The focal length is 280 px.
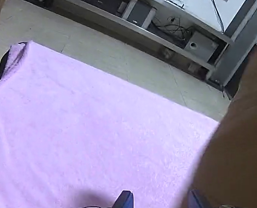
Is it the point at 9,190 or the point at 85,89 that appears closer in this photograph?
the point at 9,190

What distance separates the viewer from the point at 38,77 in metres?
0.503

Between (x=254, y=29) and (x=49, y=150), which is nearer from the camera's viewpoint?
(x=49, y=150)

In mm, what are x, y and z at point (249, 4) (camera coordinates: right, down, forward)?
(1083, -952, 2310)

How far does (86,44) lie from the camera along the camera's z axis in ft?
6.290

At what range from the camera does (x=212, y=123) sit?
2.418 feet

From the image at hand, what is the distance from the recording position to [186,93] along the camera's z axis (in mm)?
2072

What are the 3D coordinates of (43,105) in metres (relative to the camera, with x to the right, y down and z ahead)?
(-0.137, 0.000, 0.443)

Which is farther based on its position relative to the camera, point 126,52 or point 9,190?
point 126,52

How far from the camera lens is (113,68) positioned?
1772mm

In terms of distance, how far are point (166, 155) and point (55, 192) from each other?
242mm

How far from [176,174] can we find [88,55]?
55.39 inches

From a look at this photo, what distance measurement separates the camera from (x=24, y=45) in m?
0.581

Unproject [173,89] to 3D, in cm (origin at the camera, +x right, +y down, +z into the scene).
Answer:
(31.4, -10.0, 197.7)

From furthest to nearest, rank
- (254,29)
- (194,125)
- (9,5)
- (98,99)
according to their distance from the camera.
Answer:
(254,29)
(9,5)
(194,125)
(98,99)

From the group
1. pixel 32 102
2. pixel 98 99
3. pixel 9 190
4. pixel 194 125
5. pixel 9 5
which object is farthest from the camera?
pixel 9 5

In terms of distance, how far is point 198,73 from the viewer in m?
2.609

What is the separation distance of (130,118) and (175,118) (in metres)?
0.147

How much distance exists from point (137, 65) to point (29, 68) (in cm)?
155.9

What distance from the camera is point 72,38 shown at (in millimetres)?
1882

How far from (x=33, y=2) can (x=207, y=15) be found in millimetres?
1539

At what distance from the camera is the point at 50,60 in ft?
1.925

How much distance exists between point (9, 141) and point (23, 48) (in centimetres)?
30.0
